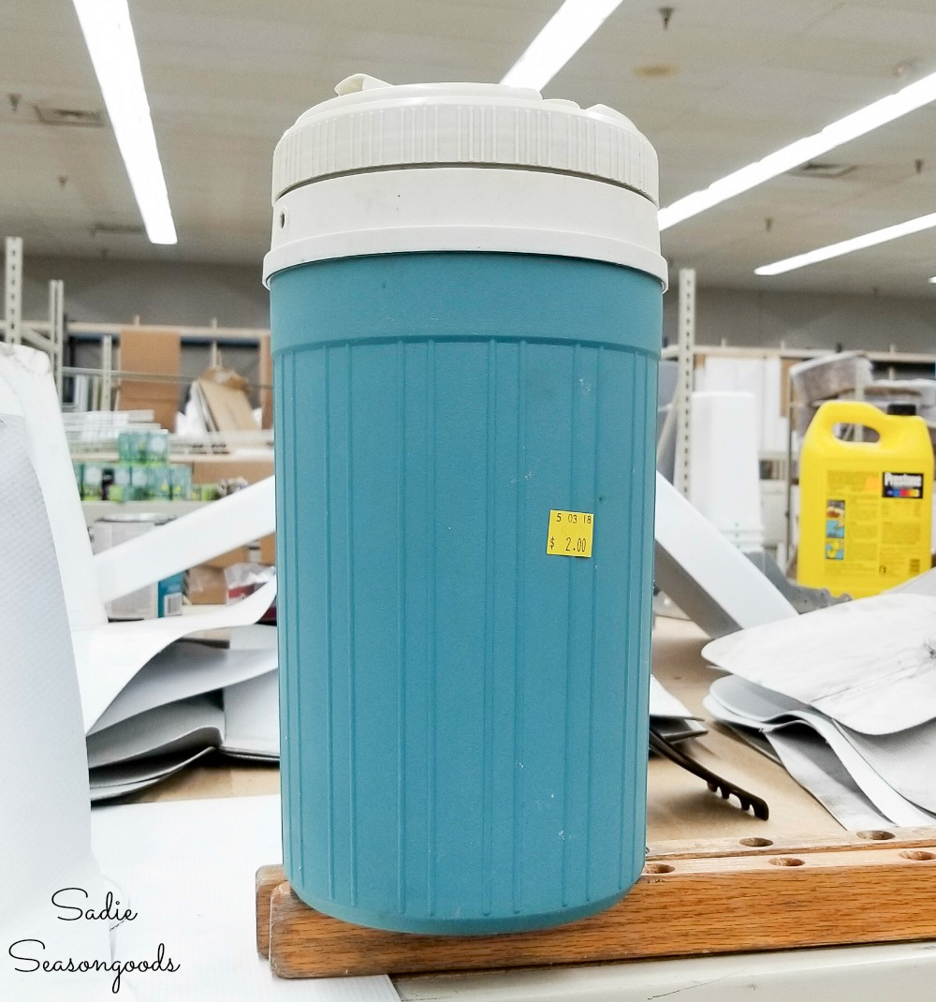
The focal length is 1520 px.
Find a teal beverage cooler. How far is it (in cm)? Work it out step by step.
Position in the image: (462, 503)
Endpoints: (462, 88), (462, 930)
Span in pixels = 930 − 88 = 842 px
Actual span ≈ 32.7 cm
Distance from the camera = focal length × actual span / span in pixels = 1520 × 32.7 / 842 = 59.0 cm
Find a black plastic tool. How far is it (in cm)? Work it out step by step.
Position in the image: (709, 776)
Endpoints: (650, 738), (768, 816)
Span in pixels = √((768 − 650)² + (816 − 738)²) = 141 px
Actual span ≈ 6.9 cm
Distance from the camera = focal length × actual span / span in pixels = 1520 × 6.9 / 141 = 74.4 cm
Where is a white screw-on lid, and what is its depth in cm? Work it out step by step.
Position in the image: (460, 133)
Endpoints: (288, 130), (649, 142)
Span in pixels = √((649 − 288)² + (142 − 130)²) = 361 px
Actual span ≈ 14.0 cm
Distance from the camera = focal length × actual span / span in pixels = 1520 × 14.0 / 361 = 58.9 cm
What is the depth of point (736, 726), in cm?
85.5
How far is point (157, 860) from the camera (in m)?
0.690
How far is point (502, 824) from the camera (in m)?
0.589
